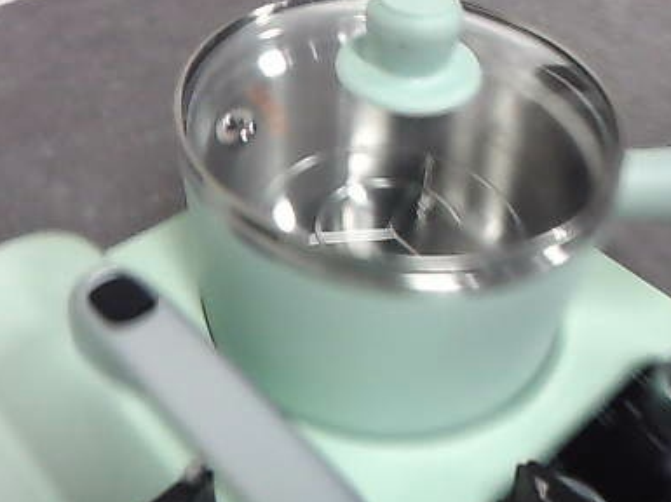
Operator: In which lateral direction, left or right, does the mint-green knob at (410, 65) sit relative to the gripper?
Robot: Right.
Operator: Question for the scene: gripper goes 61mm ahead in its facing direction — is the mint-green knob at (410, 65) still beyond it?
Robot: Yes.
